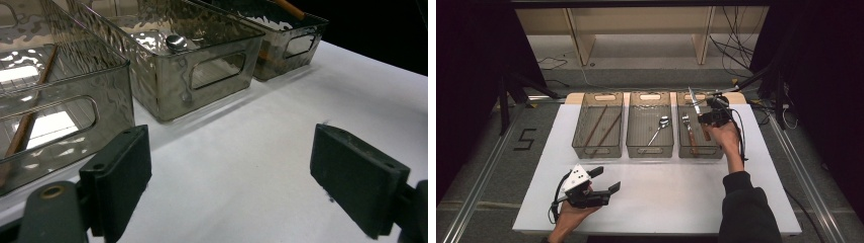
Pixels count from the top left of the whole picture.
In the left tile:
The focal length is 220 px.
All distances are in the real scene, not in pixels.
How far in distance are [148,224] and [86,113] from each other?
5.58 inches

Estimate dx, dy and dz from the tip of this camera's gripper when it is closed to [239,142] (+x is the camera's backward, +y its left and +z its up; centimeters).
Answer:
(-11.5, -1.7, -1.4)

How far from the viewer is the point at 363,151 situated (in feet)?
0.239

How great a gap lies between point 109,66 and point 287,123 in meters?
0.202

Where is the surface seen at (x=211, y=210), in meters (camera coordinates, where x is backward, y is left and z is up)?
(-0.167, 0.002, -0.068)

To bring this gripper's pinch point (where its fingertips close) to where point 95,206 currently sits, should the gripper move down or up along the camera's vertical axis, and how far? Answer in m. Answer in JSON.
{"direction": "down", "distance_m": 0.017}

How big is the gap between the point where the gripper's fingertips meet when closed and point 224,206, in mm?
82

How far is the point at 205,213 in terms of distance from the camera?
0.165 m

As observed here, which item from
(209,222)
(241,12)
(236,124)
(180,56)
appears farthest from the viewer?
(241,12)

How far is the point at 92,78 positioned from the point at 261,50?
229 millimetres

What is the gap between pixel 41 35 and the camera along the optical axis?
327 millimetres

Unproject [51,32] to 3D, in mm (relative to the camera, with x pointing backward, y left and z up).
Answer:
(-324, 241, 132)

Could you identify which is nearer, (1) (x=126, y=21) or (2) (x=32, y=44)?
(2) (x=32, y=44)

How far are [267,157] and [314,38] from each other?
25.4cm

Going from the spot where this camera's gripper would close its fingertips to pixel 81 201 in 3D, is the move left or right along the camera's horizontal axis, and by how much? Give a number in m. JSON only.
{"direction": "left", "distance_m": 0.047}

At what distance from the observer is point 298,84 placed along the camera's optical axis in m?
0.345

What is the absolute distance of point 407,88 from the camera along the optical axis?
38.2cm

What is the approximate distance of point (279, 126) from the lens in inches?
10.15

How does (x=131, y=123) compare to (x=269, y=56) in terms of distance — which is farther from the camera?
(x=269, y=56)

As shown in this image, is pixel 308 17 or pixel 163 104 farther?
pixel 308 17

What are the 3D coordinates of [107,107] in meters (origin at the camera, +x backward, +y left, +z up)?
(-0.173, 0.085, 0.011)

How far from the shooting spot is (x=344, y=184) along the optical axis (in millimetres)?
79

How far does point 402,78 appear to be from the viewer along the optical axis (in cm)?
41.6

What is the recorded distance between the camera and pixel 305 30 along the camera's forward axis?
0.326 metres

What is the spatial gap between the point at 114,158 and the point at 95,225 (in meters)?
0.020

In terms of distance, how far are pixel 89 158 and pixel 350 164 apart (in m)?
0.191

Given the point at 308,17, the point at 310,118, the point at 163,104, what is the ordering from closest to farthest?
the point at 163,104, the point at 310,118, the point at 308,17
